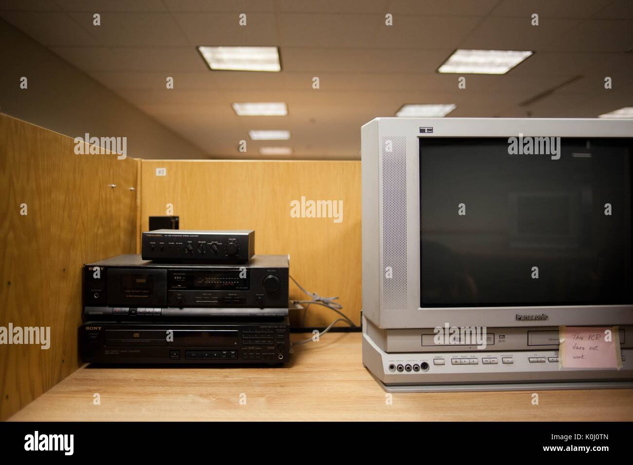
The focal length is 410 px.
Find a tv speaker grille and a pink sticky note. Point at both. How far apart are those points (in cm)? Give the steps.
Tv speaker grille: at (394, 222), depth ≈ 72.9 cm
Pink sticky note: at (589, 347), depth ≈ 75.2 cm
Offset in the image plane ≈ 42.9 cm
Depth offset = 75.2 − 72.9 = 2.3 cm
Distance = √(offset in the image plane² + depth offset²) = √(42.9² + 2.3²) = 43.0 cm
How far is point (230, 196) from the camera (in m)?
1.075
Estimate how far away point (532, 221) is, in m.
0.747
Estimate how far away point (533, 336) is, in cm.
75.3
